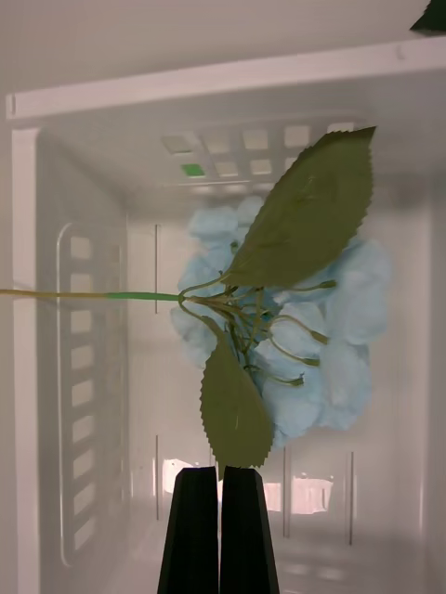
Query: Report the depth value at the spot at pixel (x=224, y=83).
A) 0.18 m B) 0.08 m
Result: A
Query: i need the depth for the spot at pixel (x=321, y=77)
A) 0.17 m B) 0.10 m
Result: A
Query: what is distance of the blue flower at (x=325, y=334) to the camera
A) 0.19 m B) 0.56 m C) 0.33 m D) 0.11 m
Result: A
